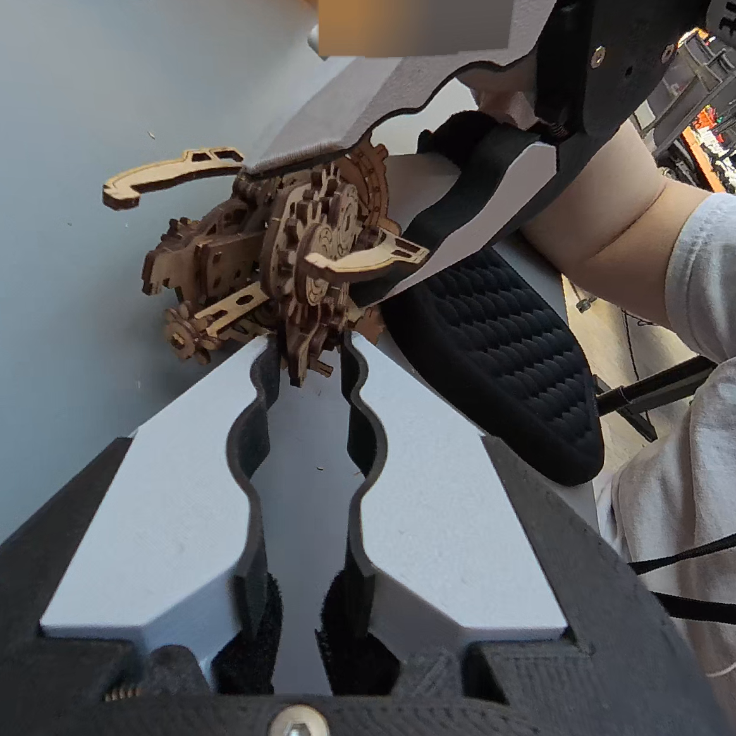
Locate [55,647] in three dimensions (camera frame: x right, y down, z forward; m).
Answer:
(-0.038, 0.034, 0.057)

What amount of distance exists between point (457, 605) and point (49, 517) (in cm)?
6.2

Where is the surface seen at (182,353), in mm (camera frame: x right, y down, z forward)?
(-49, -3, 128)

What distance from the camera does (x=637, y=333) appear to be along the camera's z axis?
10.911ft

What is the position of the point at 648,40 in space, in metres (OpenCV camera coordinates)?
(0.091, -0.108, 0.185)

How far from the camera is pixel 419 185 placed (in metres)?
0.200

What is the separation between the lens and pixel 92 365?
0.136 m

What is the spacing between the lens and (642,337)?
3.337 m

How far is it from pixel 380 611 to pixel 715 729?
3.8 cm

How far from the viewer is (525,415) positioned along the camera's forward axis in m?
0.268

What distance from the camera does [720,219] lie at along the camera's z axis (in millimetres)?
386

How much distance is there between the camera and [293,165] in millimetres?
135

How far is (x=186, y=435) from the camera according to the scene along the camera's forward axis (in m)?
0.092

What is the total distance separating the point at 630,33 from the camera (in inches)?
6.93

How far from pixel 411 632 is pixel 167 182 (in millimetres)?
116
